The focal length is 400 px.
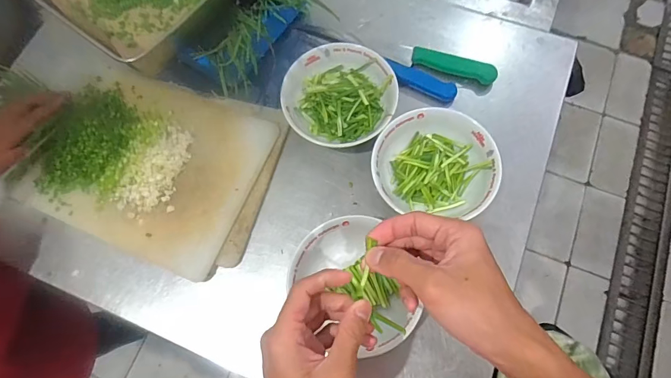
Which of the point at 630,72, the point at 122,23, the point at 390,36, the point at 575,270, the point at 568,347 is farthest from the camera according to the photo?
the point at 630,72

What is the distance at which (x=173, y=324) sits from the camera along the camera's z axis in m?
0.481

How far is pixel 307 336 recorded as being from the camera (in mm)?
330

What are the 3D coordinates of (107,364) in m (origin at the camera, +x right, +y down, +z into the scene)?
(-0.715, 0.551, 1.251)

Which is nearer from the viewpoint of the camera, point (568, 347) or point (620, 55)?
point (568, 347)

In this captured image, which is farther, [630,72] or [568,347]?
[630,72]

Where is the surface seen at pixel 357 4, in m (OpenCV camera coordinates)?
(0.034, -0.284, 0.614)

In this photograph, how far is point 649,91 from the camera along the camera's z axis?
149.1cm

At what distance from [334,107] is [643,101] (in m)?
1.436

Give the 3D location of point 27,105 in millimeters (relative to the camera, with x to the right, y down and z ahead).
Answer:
(-417, -113, 538)

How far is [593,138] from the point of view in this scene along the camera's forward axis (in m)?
1.421

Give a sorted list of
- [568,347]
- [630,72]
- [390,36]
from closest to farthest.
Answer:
1. [390,36]
2. [568,347]
3. [630,72]

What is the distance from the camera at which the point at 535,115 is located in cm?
55.4

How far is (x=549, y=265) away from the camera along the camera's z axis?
1.317 meters

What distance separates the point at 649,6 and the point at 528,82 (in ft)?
4.697

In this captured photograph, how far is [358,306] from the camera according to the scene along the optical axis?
31.7 centimetres

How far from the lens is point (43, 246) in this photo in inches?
20.61

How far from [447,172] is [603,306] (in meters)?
1.097

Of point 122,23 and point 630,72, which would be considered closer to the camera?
point 122,23

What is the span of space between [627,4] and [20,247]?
1.953 metres

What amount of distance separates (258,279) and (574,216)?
1.231m

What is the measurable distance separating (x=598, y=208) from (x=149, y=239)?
140.5cm

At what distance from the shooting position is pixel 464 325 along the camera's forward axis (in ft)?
0.888
